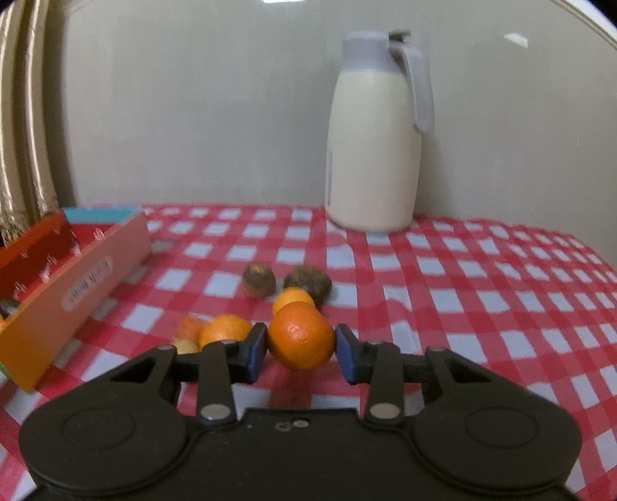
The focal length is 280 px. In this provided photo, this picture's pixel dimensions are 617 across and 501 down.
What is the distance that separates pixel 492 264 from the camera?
0.982ft

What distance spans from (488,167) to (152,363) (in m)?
0.551

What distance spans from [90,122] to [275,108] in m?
0.433

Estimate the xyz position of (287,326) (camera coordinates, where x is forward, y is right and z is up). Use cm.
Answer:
(12.2, -0.6, -2.8)

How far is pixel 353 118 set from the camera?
1.009 ft

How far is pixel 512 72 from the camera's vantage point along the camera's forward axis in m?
0.322

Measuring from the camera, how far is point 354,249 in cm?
32.8

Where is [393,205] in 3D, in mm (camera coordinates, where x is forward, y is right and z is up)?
(348, 118, 71)

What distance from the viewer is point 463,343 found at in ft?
0.643

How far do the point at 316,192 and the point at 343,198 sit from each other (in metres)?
0.141

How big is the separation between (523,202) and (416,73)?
0.382m

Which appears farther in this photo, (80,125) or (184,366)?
(80,125)

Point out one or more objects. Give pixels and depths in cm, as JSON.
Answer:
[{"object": "white thermos jug", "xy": [373, 138], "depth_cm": 30.8}]

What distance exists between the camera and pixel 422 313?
229mm

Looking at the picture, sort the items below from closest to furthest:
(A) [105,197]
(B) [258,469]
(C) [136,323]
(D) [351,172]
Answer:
1. (B) [258,469]
2. (C) [136,323]
3. (D) [351,172]
4. (A) [105,197]

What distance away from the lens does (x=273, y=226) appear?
15.22 inches

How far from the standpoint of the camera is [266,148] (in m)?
0.463
